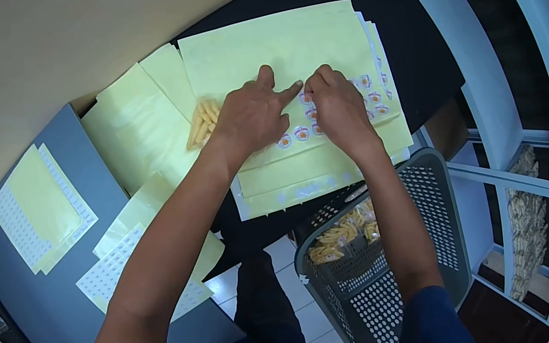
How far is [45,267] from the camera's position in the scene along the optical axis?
0.341m

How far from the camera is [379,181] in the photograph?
36.3cm

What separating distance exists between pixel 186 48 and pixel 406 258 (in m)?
0.464

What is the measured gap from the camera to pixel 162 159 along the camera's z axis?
1.360ft

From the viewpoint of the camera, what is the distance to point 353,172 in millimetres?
446

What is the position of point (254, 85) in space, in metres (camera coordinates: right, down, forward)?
(-0.027, -0.122, 0.373)

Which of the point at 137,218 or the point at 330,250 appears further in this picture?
the point at 330,250

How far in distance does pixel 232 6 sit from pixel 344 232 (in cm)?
67.9

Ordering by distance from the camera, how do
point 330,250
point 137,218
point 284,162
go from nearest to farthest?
point 137,218 → point 284,162 → point 330,250

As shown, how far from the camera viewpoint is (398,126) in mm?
452

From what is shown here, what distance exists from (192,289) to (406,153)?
436 millimetres

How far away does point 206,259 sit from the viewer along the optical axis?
1.301 feet

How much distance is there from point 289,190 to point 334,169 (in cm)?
8.3

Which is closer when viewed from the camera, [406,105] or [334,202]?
[406,105]

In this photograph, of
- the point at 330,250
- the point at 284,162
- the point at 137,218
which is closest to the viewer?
the point at 137,218

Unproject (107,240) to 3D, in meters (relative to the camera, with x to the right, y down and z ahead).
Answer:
(-0.258, 0.113, 0.358)

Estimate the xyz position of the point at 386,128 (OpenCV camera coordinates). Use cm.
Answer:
(20.2, -7.3, 45.0)

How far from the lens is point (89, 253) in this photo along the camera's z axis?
354 millimetres

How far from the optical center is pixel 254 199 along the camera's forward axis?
43.5 centimetres

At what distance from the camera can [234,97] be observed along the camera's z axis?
369 millimetres

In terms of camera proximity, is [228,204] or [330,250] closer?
[228,204]

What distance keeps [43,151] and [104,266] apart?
0.218 metres

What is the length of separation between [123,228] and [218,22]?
366mm
